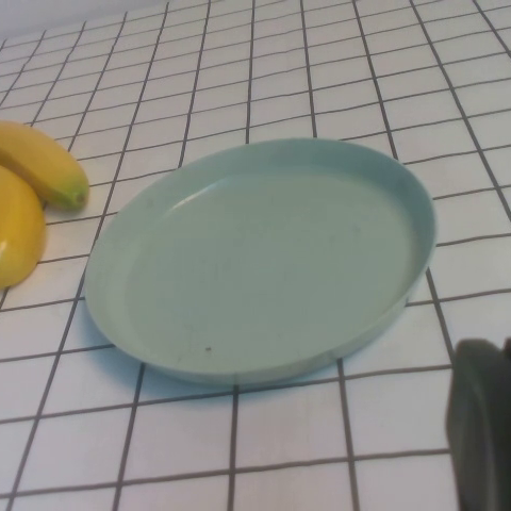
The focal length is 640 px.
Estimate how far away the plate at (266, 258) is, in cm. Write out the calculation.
Actual size: about 18.0 cm
Edge pixels: (87, 306), (434, 219)
Size in pixels = sqrt((434 - 87)^2 + (306 - 219)^2) = 358 px
Distance from the camera = focal length * actual size / size in pixels = 640 * 18.0 / 358 = 32.2 cm
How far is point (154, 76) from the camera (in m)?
0.563
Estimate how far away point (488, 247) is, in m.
0.319
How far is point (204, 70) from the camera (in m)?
0.551
